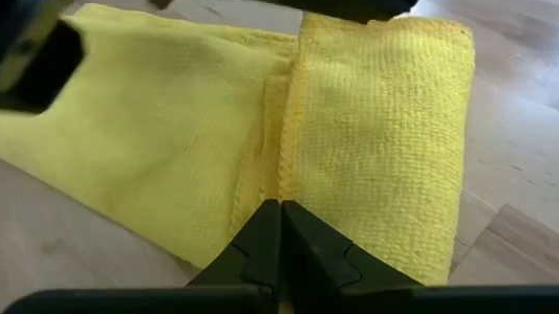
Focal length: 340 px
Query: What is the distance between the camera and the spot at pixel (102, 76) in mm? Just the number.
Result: 164
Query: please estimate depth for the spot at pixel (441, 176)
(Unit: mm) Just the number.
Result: 99
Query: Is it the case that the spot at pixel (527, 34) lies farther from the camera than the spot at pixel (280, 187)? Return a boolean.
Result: true
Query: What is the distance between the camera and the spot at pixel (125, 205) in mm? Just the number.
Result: 123
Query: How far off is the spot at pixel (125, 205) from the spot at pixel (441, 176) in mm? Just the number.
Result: 106
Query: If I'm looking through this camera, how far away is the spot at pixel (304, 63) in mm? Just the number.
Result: 126
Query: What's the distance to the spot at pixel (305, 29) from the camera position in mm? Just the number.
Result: 134
